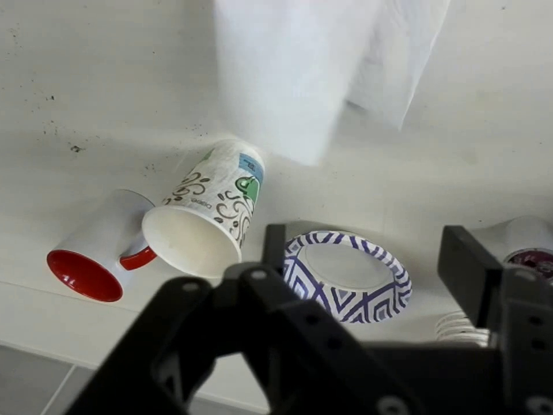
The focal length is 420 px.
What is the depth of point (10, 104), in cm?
46.6
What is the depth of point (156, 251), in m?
0.38
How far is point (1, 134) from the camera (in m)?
0.51
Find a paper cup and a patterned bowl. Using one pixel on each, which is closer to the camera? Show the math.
Paper cup: pixel (196, 226), depth ≈ 37.7 cm
Patterned bowl: pixel (344, 274), depth ≈ 50.3 cm
Compare the depths: 37.7 < 50.3
Closer to the camera: paper cup
